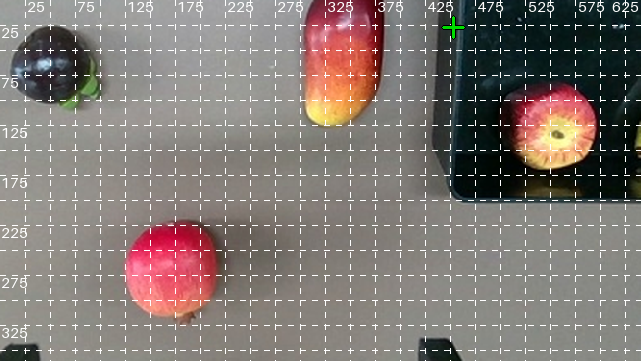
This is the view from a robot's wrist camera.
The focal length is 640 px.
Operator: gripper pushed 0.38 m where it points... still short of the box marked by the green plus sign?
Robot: no
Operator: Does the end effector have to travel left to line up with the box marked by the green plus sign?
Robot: no
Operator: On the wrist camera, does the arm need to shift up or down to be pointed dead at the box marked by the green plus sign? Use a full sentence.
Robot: As shown by the wrist cam, the gripper reaches the box marked by the green plus sign in aim by moving up.
